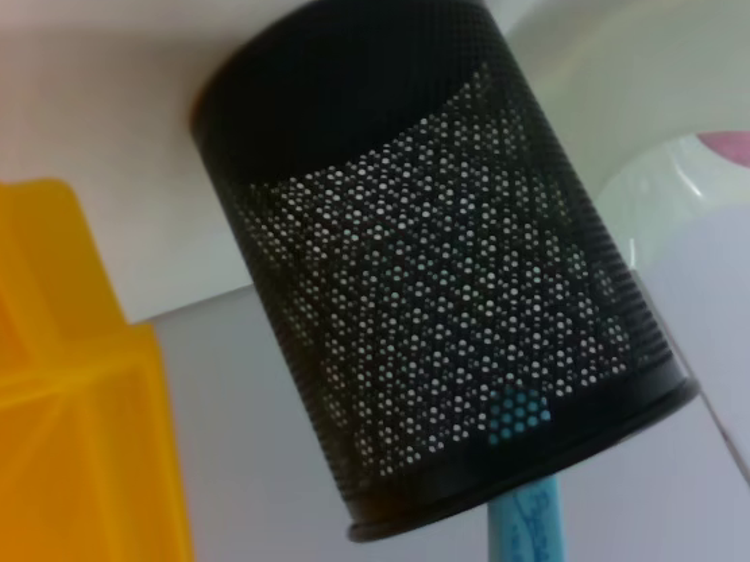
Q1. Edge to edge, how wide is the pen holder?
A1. I'd say 7.4 cm.

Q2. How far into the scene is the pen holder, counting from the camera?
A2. Around 15.9 cm.

